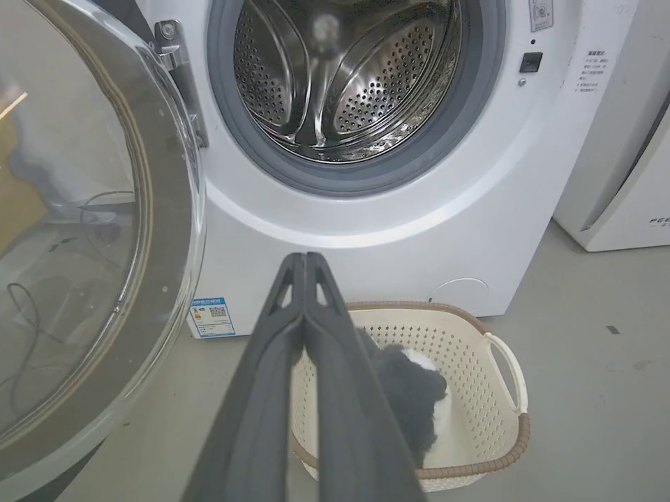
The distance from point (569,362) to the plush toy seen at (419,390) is 41.1cm.
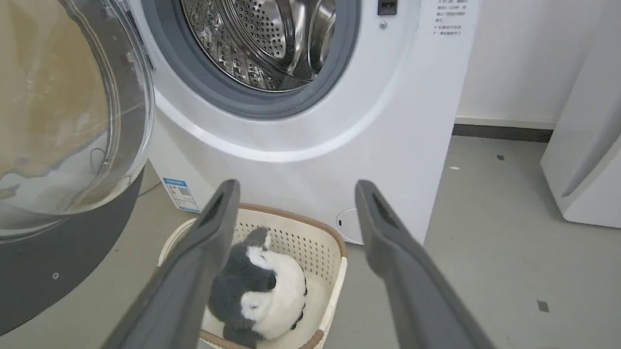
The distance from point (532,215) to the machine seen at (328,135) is 55.1cm.
